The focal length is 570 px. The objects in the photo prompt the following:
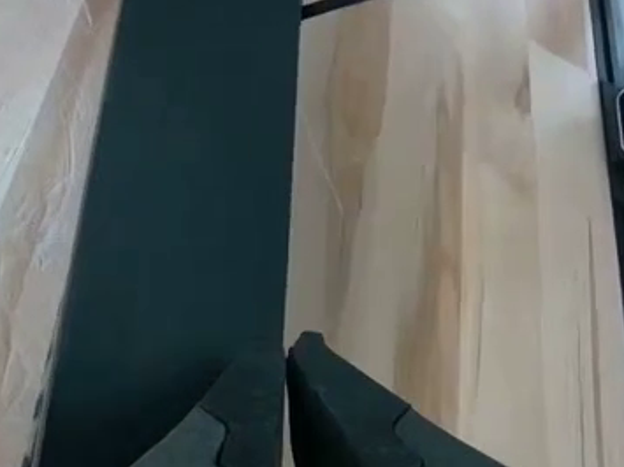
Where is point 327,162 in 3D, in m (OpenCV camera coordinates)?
(0.005, -0.029, 0.236)

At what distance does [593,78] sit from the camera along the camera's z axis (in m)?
0.355

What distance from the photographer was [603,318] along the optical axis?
0.939 ft

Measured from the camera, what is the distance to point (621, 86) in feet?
1.181

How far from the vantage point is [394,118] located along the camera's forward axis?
0.263 meters

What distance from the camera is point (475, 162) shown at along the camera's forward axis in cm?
28.0

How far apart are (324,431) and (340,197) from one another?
163 mm

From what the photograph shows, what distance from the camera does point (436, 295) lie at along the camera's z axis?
24.0 cm

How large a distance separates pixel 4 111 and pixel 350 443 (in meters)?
0.164

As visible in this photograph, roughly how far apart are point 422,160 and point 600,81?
0.160m

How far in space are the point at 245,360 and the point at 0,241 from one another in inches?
4.43

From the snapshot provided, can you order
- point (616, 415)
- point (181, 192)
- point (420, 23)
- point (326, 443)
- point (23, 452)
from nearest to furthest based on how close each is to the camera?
point (326, 443), point (181, 192), point (23, 452), point (616, 415), point (420, 23)

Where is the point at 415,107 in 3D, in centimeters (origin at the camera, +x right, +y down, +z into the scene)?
(4.6, -5.7, 27.3)

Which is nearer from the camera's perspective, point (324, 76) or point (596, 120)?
point (324, 76)

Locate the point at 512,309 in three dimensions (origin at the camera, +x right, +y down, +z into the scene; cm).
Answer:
(8.5, 3.3, 25.9)

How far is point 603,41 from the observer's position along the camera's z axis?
376 mm

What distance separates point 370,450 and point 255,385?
0.069 feet

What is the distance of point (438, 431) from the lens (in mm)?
68

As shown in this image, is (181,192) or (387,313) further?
(387,313)

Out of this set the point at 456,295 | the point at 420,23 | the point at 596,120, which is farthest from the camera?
the point at 596,120

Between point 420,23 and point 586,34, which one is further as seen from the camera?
point 586,34

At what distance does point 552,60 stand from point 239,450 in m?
0.336

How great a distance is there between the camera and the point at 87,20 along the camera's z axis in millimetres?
202
